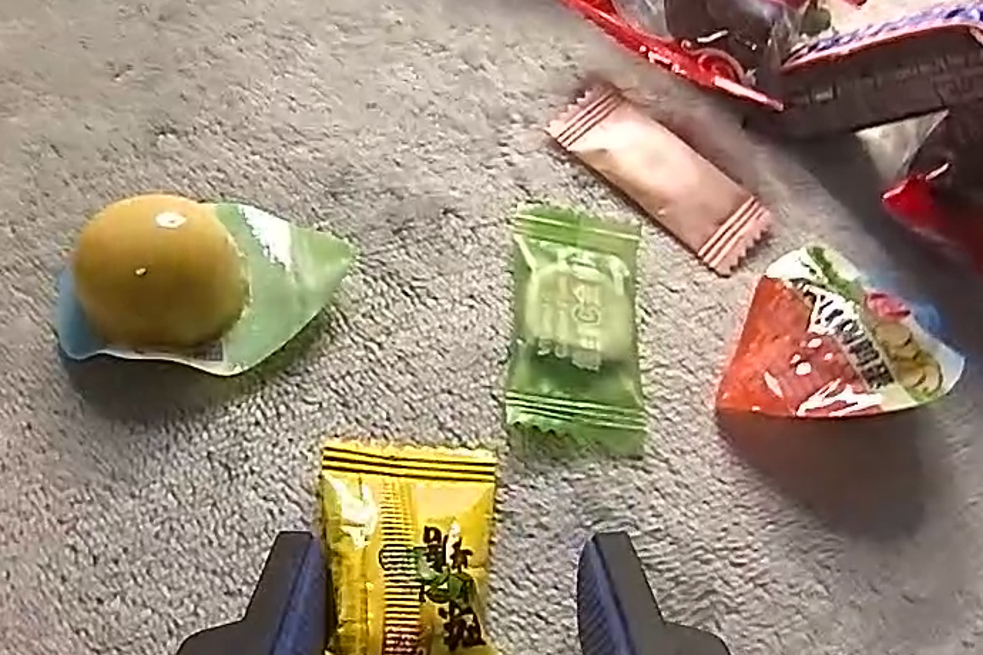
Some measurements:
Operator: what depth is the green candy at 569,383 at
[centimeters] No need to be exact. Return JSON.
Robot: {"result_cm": 15}
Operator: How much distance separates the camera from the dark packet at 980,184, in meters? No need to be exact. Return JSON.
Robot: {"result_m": 0.17}
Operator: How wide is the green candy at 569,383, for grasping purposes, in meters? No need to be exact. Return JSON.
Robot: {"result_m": 0.02}
